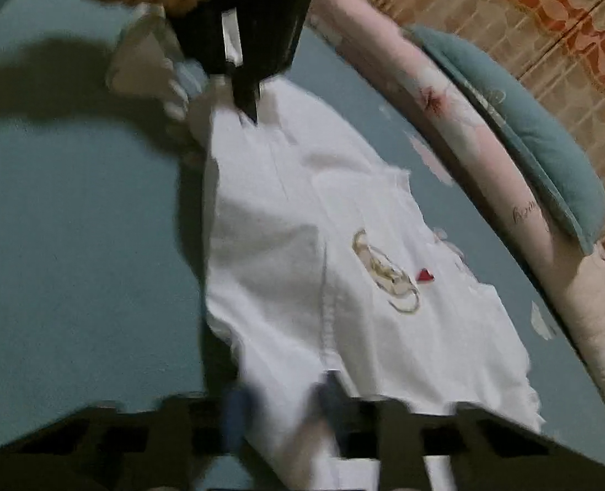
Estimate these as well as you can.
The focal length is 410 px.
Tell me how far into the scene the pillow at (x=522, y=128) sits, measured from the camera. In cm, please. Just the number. 84
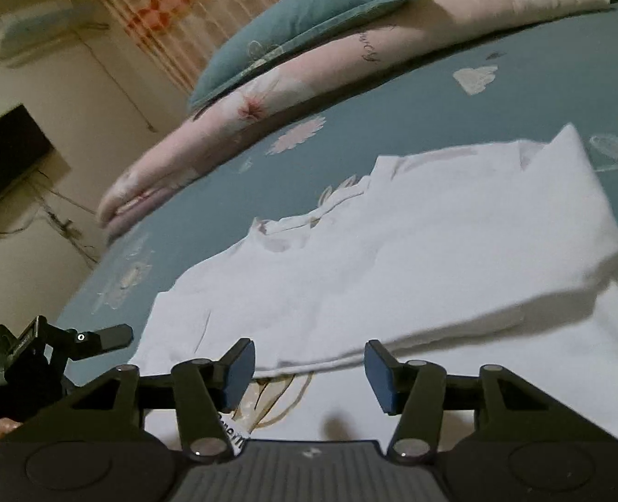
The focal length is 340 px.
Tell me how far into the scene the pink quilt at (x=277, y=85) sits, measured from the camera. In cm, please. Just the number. 74
